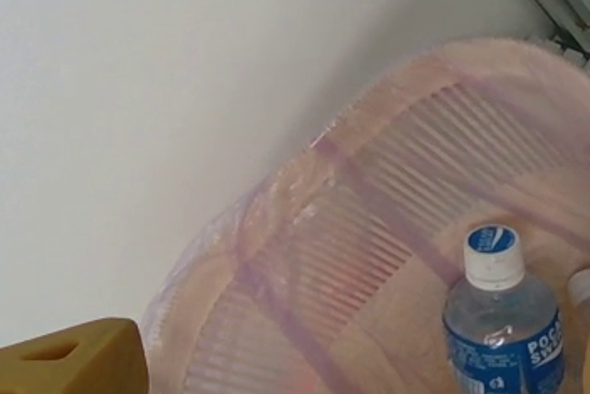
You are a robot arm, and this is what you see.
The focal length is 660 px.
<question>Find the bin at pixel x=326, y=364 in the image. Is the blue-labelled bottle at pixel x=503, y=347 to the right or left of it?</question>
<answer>Right.</answer>
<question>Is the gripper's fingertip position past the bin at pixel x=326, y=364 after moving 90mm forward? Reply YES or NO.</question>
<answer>NO.</answer>
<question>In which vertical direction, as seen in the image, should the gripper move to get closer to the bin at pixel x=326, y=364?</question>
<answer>Down.</answer>
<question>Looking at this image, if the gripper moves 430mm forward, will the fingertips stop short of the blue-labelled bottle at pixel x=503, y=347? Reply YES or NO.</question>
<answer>NO.</answer>
